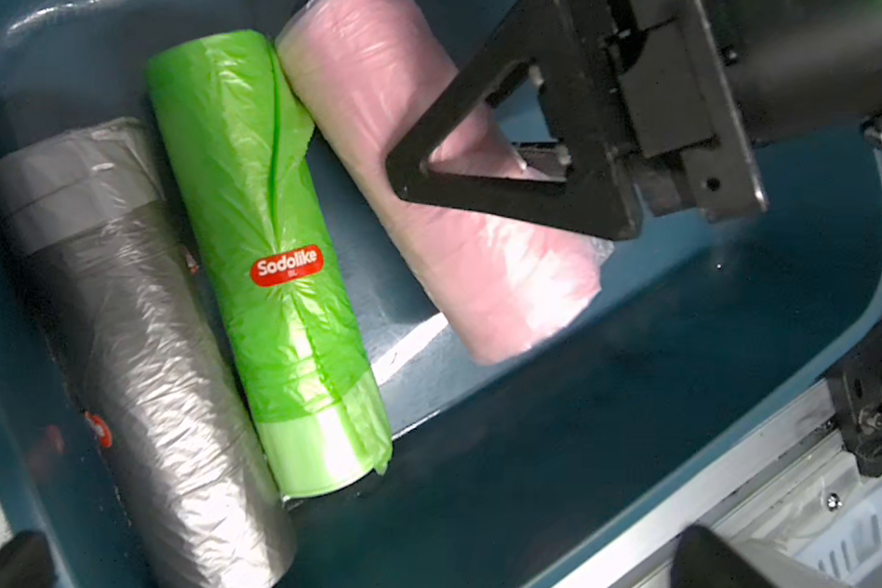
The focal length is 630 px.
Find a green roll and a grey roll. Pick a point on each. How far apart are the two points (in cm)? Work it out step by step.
Green roll: at (276, 247), depth: about 20.0 cm
Grey roll: at (141, 345), depth: about 18.6 cm
Gap in the image plane: about 4.7 cm
Depth gap = 20.0 - 18.6 = 1.4 cm
Distance = sqrt(gap in the image plane^2 + depth gap^2) = sqrt(4.7^2 + 1.4^2) = 4.9 cm
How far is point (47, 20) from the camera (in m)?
0.215
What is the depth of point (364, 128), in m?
0.203
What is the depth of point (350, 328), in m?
0.215
